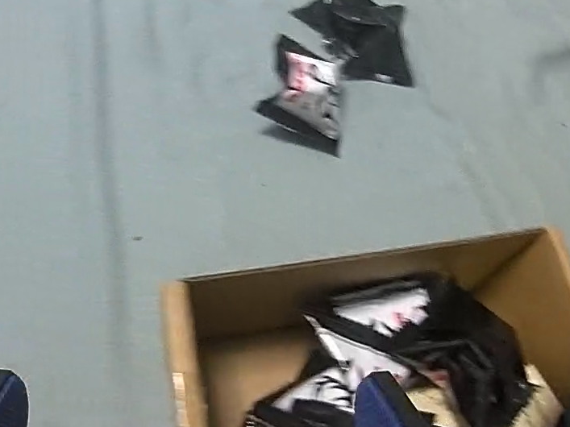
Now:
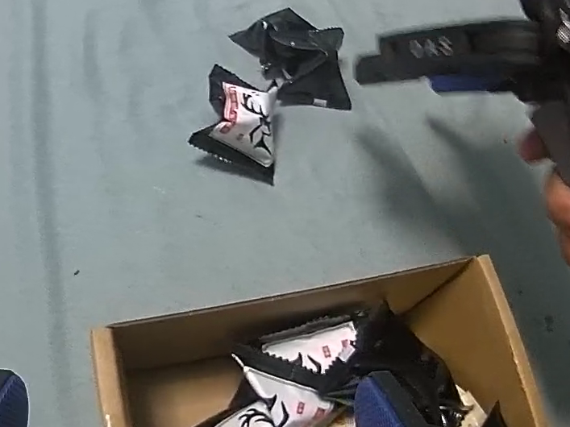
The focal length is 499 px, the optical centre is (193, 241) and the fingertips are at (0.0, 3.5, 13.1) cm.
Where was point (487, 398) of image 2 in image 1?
[555, 374]
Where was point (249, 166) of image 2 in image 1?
[314, 136]
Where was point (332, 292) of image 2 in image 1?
[405, 256]
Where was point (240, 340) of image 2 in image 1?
[311, 304]
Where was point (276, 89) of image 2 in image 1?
[342, 62]
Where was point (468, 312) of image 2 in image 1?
[537, 284]
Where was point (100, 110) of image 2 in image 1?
[160, 80]
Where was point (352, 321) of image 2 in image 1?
[424, 287]
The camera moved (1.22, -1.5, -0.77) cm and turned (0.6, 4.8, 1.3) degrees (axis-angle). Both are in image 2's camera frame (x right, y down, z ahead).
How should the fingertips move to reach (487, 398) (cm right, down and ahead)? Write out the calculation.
Same point in image 1: (555, 374)
Lens distortion: significant, but it mostly cancels in the depth
Corrected for the turn = (555, 374) rotated by (-0.6, -4.8, -1.3) degrees = (498, 365)
Disparity in y = 365 - 398 = -33 px
Pixels from centre = 365 - 241 = 124 px
Depth = (focal length * move down - pixels from centre * move ahead) / disparity = (499 * (-1.5) - 124 * (-0.77)) / (-33) = (-748.5 - (-95.48)) / (-33) = -653.02 / (-33) = 19.8 cm
Right of the camera: about 13.9 cm
Down from the camera: about 7.4 cm
From the fingertips = (right, down, depth) - fingertips = (13.9, 7.4, 19.8) - (0.0, 3.5, 13.1) = (13.9, 3.9, 6.7) cm
Between the fingers? no
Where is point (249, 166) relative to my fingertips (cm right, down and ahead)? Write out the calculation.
Same point in image 1: (314, 136)
Lens distortion: too large to triangulate
Depth by eye: about 30.4 cm
Right of the camera = (x - centre x) * depth / focal length = (249 - 193) * 30.4 / 499 = 3.4 cm
Down from the camera = (y - centre y) * depth / focal length = (166 - 241) * 30.4 / 499 = -4.6 cm
From the fingertips = (right, down, depth) - fingertips = (3.4, -4.6, 30.4) - (0.0, 3.5, 13.1) = (3.4, -8.1, 17.3) cm
Between the fingers? no
